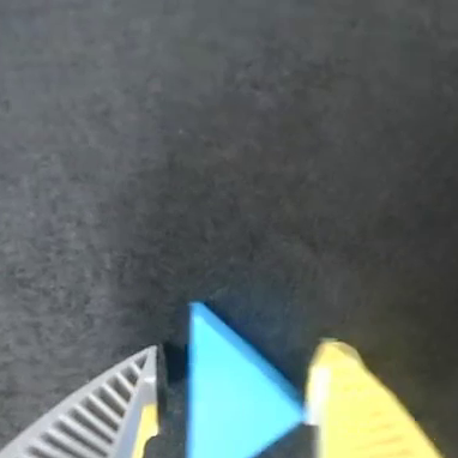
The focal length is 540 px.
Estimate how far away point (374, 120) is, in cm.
8.3
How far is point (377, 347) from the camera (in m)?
0.102
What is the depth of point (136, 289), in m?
0.096
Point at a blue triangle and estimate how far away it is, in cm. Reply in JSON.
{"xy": [228, 399], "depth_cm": 10.8}
